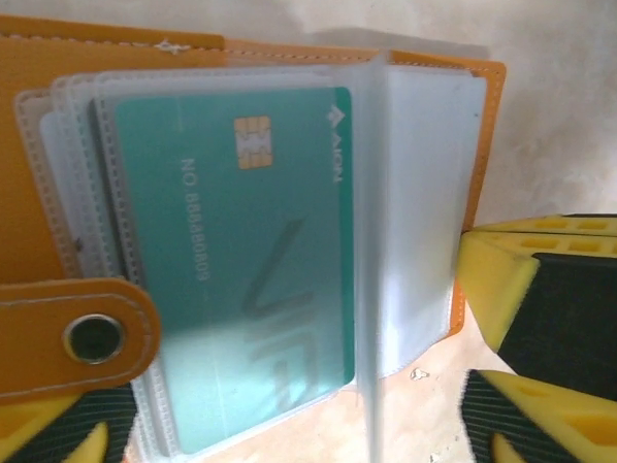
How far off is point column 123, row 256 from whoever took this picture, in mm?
About 76 mm
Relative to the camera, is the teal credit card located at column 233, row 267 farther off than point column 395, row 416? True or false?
False
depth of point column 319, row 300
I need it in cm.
About 10 cm
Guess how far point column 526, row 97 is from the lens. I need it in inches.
About 6 in
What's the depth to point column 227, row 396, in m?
About 0.10 m
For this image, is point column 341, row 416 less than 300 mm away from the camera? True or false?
True
